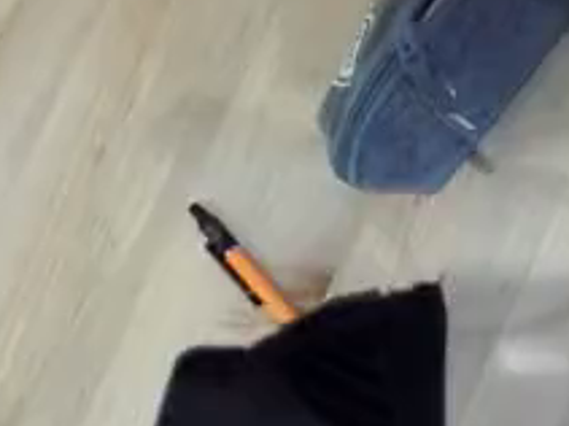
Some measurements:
Input: How far into the scene is the surface at (206, 252), counting from the camera (centimetres)? Digits only.
Output: 52.8
Input: Using depth, how far is the pen near (246, 268) from the surface at (314, 95) (centimetres)? Digits only.
Output: 9.9
Input: Work out how far the pen near (246, 268) is from the camera's viewpoint. Give it in centimetres. Digits only.
Output: 51.5
Input: Distance between the surface at (206, 252) and the surface at (252, 39) please
Give it in centimetres. Digits only.
Output: 11.8
Input: Camera-to-surface at (111, 192) range (centimetres)? Digits only.
Output: 55.0
Input: Estimate depth: the surface at (346, 12). Give it in centimetres. Digits only.
Output: 53.4
Input: What's the depth of the surface at (252, 39) in this frame (centimetres)? Digits only.
Output: 54.4
Input: How far away does the surface at (297, 268) sit from the point where this was shot (centimetres)? Digits only.
Output: 51.9
